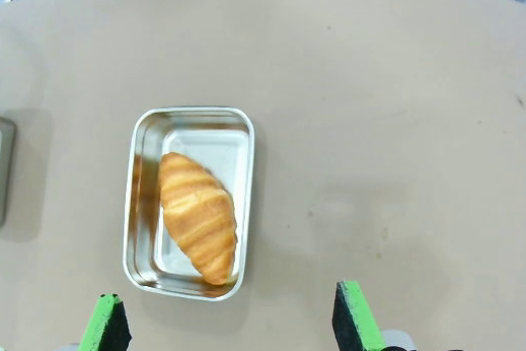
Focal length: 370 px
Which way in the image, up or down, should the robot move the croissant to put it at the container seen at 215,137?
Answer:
up
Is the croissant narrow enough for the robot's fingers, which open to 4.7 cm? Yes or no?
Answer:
no
